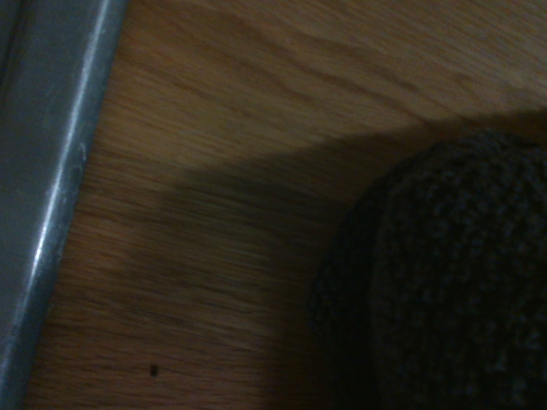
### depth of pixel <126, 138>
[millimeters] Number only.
168

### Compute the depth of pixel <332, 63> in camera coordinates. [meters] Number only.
0.177

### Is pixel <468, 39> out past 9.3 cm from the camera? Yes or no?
Yes.

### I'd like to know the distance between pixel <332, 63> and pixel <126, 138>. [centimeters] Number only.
6.8

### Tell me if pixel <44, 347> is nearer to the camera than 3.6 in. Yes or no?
No.

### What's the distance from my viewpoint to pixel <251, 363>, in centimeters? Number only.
16.6

